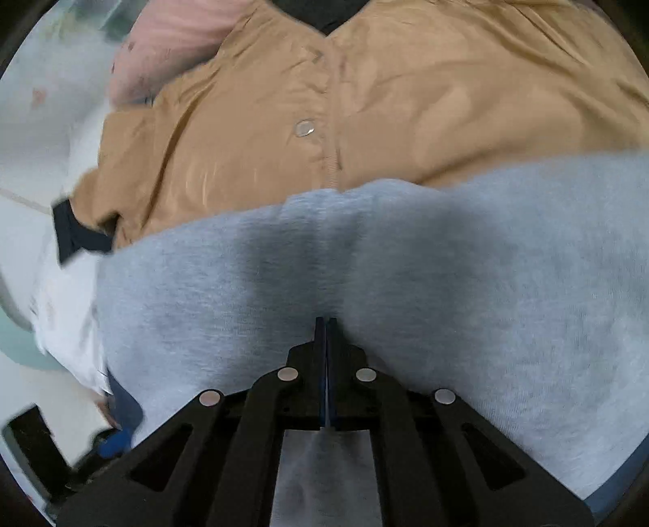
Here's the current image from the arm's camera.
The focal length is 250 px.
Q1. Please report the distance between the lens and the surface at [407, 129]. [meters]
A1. 0.107 meters

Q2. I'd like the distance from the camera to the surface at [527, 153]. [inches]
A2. 3.5 inches

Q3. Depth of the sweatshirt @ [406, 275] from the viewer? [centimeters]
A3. 9.7 centimeters

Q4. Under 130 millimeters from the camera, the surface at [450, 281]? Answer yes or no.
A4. Yes

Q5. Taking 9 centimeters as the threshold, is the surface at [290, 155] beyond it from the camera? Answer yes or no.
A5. Yes

